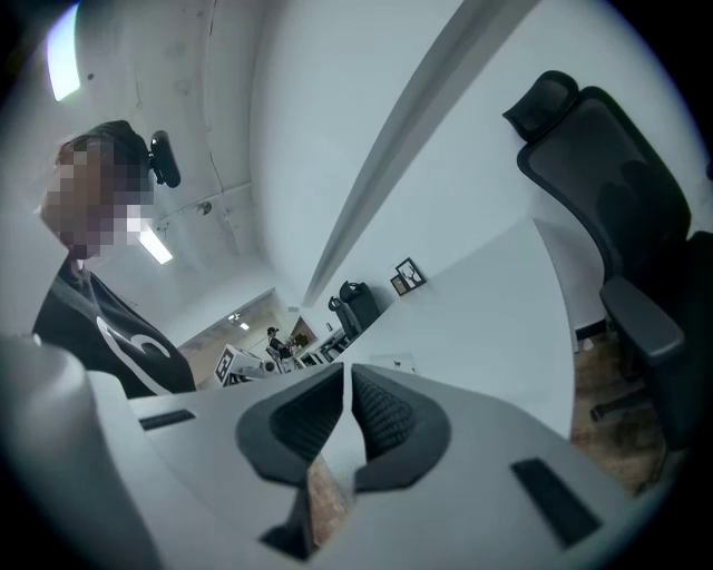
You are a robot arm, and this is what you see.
1. Distance to the spot at x=222, y=320 exceeds distance to the spot at x=208, y=190 by how much, in metres? Digits only.
0.97
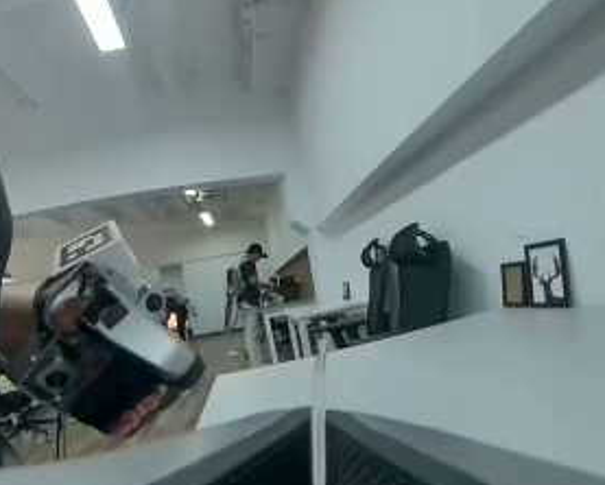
2. Distance to the spot at x=424, y=254 exceeds distance to the spot at x=457, y=77 by how much, in metres? Digits only.
0.38
